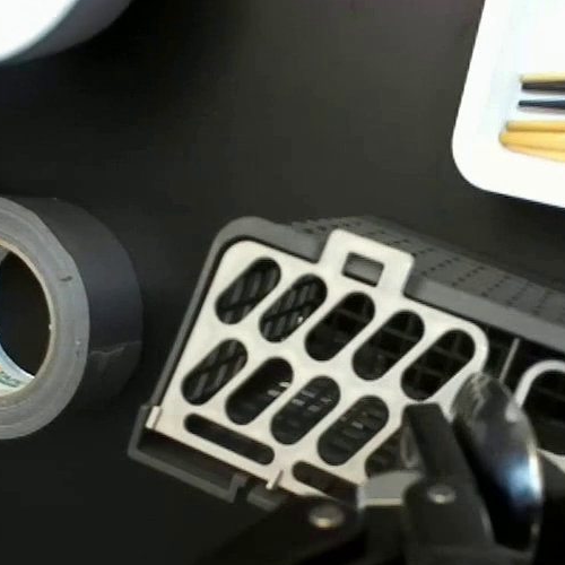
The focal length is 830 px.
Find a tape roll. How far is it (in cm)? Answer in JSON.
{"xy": [84, 309], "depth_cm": 38.3}
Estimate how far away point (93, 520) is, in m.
0.464
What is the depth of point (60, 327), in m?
0.387
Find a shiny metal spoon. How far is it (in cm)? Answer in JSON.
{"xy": [520, 471], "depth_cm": 14.0}
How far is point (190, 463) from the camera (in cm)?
25.5
